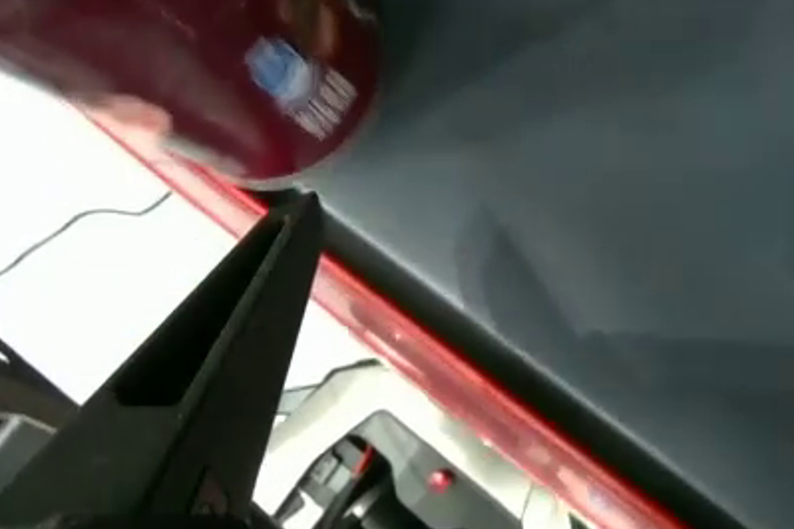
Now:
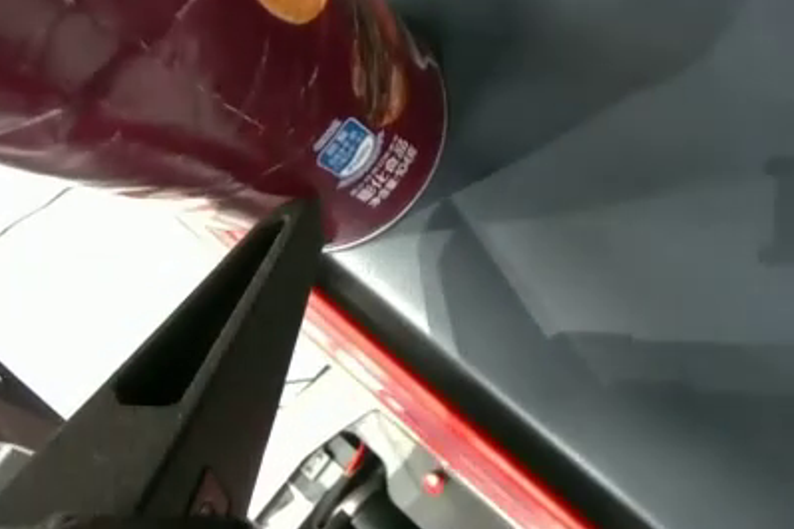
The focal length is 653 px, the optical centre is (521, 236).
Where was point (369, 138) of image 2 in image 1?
[300, 62]
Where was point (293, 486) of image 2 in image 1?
[303, 491]
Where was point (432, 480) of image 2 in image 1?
[439, 478]
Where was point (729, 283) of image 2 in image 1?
[626, 179]
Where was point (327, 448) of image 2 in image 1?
[334, 452]
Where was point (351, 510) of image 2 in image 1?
[360, 513]
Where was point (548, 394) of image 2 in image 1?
[472, 285]
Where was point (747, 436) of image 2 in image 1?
[645, 309]
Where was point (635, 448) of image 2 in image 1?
[549, 326]
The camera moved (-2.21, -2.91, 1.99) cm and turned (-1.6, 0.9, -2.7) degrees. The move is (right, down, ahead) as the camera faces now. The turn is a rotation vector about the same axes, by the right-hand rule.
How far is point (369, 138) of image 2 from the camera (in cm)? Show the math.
Match in image 1: (300, 62)
Lens distortion: small
With the camera's turn undone = (300, 62) rotated by (1.6, -0.9, 2.7) degrees = (296, 31)
Parallax in y = 31 - 138 = -107 px
Pixels from centre = 31 - 236 = -205 px
Depth = (focal length · move down - pixels from centre · move ahead) / parallax = (653 · (-2.91) - (-205) · 1.99) / (-107) = (-1900.23 - (-407.95)) / (-107) = -1492.28 / (-107) = 13.9 cm
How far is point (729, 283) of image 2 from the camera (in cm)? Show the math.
Match in image 1: (626, 179)
Lens distortion: small
With the camera's turn undone = (626, 179) rotated by (1.6, -0.9, 2.7) degrees = (619, 166)
Parallax in y = 166 - 283 = -117 px
Pixels from centre = 166 - 236 = -70 px
Depth = (focal length · move down - pixels from centre · move ahead) / parallax = (653 · (-2.91) - (-70) · 1.99) / (-117) = (-1900.23 - (-139.3)) / (-117) = -1760.93 / (-117) = 15.1 cm
